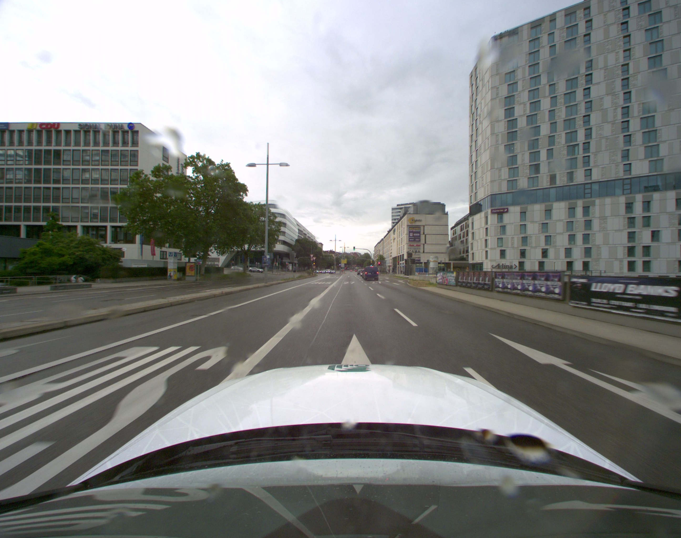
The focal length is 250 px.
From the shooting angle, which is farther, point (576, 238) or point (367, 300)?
point (576, 238)

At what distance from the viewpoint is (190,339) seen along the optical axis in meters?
5.96

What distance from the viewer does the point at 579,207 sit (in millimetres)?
54646

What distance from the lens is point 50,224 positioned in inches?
1570

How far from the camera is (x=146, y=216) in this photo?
3248 cm

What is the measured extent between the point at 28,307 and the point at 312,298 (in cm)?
1334

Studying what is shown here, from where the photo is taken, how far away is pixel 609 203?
52.3 metres

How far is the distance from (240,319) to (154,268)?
35.8m

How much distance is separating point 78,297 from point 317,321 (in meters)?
18.0

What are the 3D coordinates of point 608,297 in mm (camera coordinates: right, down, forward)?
(6648, 750, 6434)

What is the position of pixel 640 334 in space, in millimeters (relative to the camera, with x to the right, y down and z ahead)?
(6231, 1400, 5375)

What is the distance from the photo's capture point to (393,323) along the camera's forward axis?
743 centimetres

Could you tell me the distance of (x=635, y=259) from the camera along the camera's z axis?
50463mm

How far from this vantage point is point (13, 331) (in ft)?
20.2

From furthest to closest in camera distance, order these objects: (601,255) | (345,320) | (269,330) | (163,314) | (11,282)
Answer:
1. (601,255)
2. (11,282)
3. (163,314)
4. (345,320)
5. (269,330)

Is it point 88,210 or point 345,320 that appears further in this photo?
point 88,210

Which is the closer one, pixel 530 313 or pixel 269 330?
pixel 269 330

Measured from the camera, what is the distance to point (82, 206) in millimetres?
44622

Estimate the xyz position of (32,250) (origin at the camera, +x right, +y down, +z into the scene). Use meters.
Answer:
(-34.65, -1.83, 28.21)

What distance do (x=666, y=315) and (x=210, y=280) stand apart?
40.8 metres

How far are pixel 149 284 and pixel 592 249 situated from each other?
7828 centimetres

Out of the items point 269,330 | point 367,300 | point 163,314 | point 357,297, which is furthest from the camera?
point 357,297

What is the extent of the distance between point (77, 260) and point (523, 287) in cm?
4658
